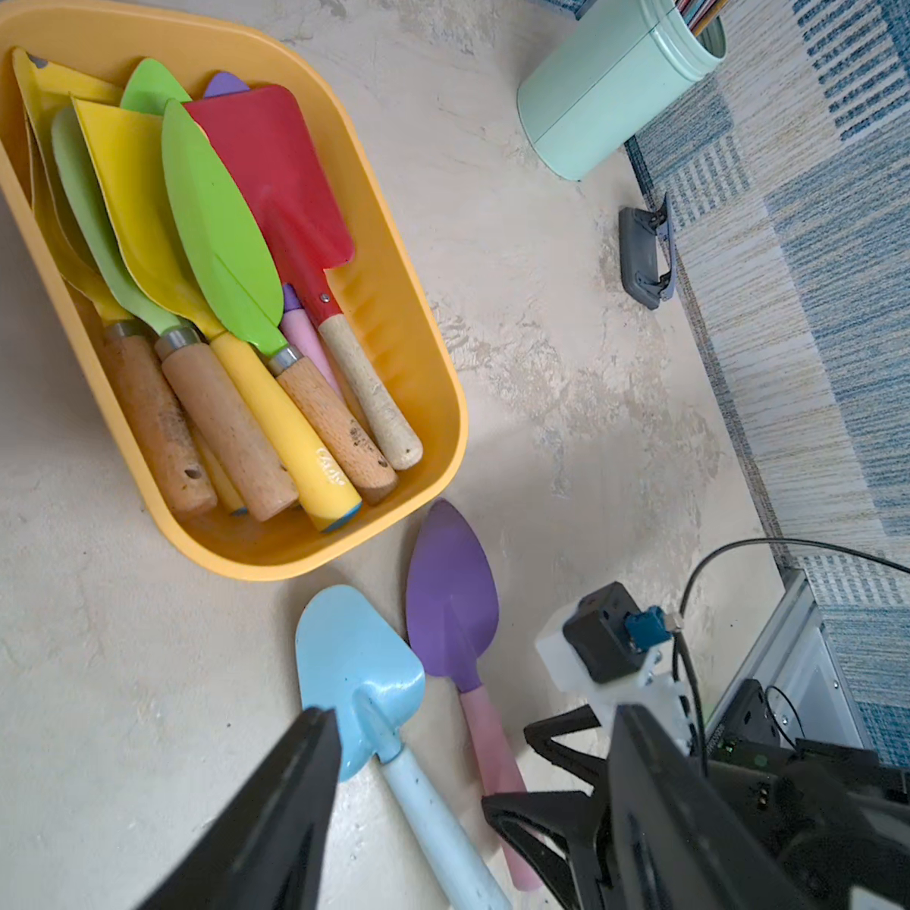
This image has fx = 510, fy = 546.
> Would cropping away the right half of this picture keep the green shovel located at (222, 236) in view?
Yes
> With the camera turned upside down around its lens axis, which side of the red shovel located at (277, 174) would the yellow shovel located at (129, 196) be on, left or right?
Right
> If the arm must stay on the far side of the red shovel located at (277, 174) from the yellow shovel located at (129, 196), which side of the red shovel located at (277, 174) should it be on, right or left?
Right
